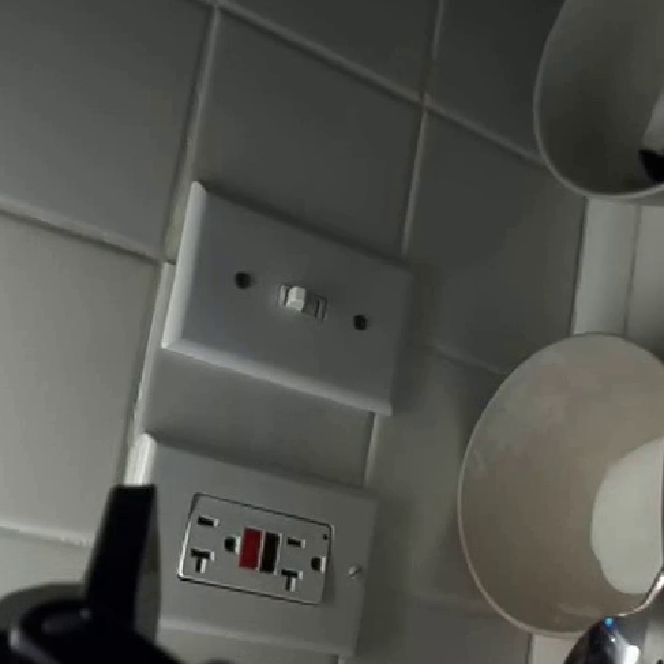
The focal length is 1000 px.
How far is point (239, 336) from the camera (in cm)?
39.7
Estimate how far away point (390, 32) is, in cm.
45.7
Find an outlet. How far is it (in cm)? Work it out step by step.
Position in the image: (252, 550)
Edges: (247, 591), (264, 511)
Apparent size = √((264 - 247)² + (591 - 511)²) = 82 px
Real size ≈ 3.2 cm
Depth = focal length · real size / apparent size = 1000 · 3.2 / 82 = 39.0 cm
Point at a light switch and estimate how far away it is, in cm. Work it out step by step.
Position in the image: (288, 300)
Edges: (267, 379), (311, 232)
Apparent size = √((311 - 267)² + (379 - 232)²) = 153 px
Real size ≈ 6.6 cm
Depth = focal length · real size / apparent size = 1000 · 6.6 / 153 = 43.1 cm
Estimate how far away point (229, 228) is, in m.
0.40
